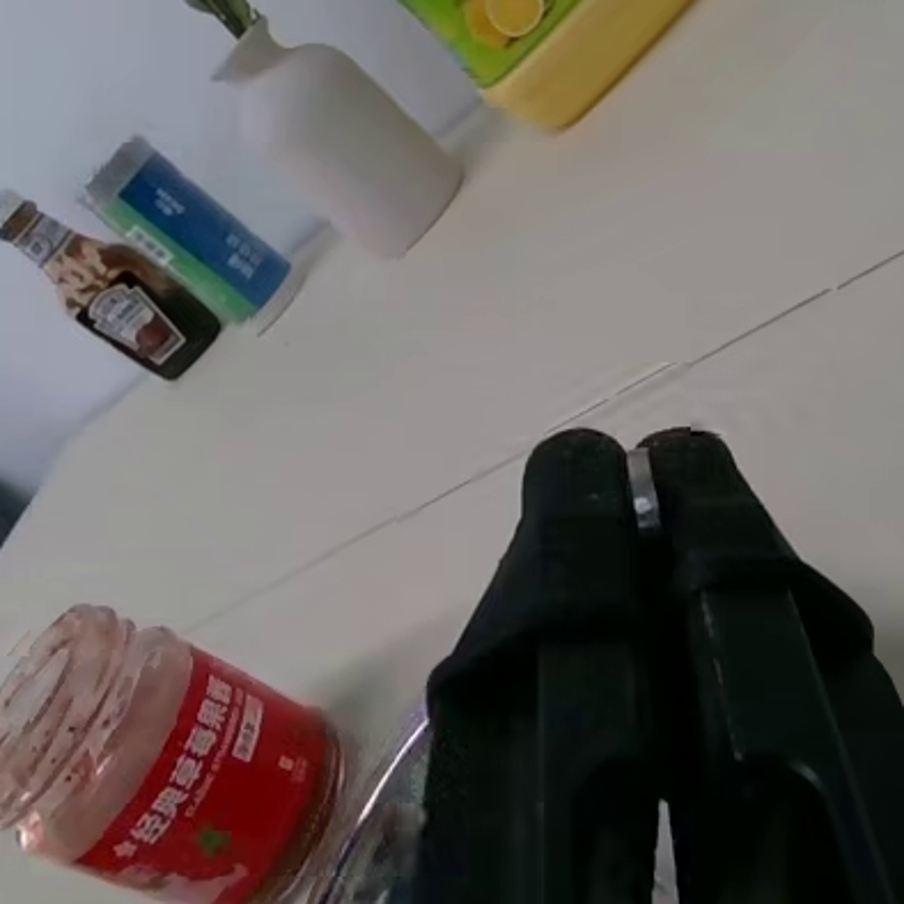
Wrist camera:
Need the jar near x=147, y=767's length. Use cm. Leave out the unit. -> 9.4
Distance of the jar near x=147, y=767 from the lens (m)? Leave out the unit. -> 0.225
